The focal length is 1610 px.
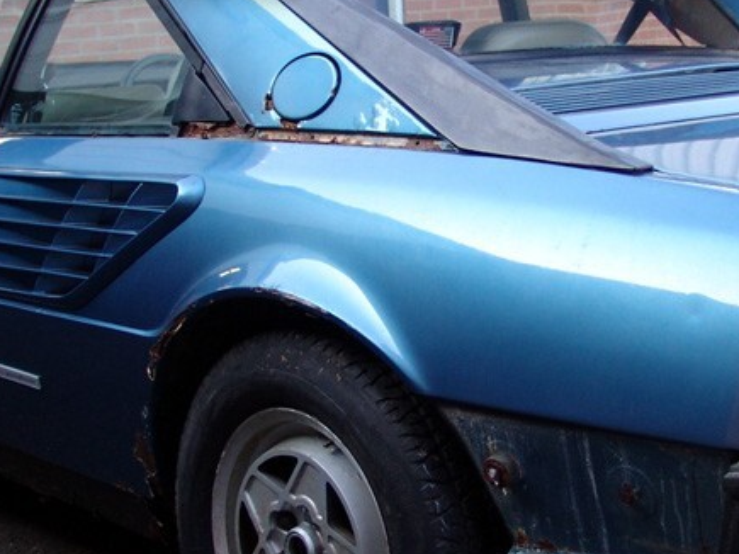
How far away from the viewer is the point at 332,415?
2.41 meters

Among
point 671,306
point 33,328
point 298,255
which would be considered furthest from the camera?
point 33,328

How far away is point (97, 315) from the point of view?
2.88 meters

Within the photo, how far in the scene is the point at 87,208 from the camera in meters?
2.92

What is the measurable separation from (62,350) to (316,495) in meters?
0.68

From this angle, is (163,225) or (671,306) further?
(163,225)

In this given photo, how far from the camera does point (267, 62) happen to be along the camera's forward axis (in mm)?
2723

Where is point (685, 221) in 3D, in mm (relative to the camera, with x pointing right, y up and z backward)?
(418, 73, -2107)

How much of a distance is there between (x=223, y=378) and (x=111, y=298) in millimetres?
334

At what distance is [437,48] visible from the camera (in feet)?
8.51

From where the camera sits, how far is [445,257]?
7.54 feet

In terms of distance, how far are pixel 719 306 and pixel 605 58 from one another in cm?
139

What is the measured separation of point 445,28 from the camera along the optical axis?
10.4ft

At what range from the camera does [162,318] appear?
273 cm

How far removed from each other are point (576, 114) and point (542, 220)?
518 mm

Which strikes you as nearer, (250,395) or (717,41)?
(250,395)

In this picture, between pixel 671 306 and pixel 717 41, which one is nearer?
pixel 671 306

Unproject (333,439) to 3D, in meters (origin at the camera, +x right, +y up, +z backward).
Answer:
(-0.05, -0.25, -2.47)

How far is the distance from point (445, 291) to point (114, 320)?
0.79m

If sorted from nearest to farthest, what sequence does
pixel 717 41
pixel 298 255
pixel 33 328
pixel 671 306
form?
1. pixel 671 306
2. pixel 298 255
3. pixel 33 328
4. pixel 717 41

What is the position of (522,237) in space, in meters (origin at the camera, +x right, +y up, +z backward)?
(0.21, 0.06, -2.23)

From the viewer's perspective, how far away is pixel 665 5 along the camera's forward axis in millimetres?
3626

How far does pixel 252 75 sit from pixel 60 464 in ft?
2.91
